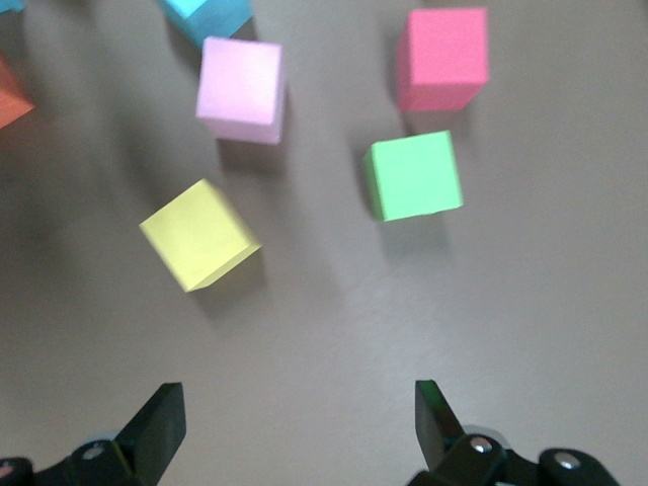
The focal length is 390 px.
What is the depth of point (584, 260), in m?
0.36
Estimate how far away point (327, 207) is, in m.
0.36
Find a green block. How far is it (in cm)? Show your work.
Location: (412, 177)
Endpoints: (405, 138), (419, 215)
Size in the image = √((419 - 405)² + (215 - 138)²) = 78 px
Physical size ≈ 6.1 cm
Distance = focal length × physical size / size in the image = 390 × 6.1 / 78 = 30.5 cm
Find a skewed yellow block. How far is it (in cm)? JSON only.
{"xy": [198, 235], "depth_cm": 29.8}
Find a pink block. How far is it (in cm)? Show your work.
Location: (241, 90)
Endpoints: (236, 139), (247, 40)
Size in the image = √((247 - 236)² + (139 - 40)²) = 100 px
Physical size ≈ 7.9 cm
Distance = focal length × physical size / size in the image = 390 × 7.9 / 100 = 30.8 cm
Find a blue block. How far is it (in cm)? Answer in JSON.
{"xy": [200, 19], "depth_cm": 31.5}
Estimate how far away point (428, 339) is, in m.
0.36
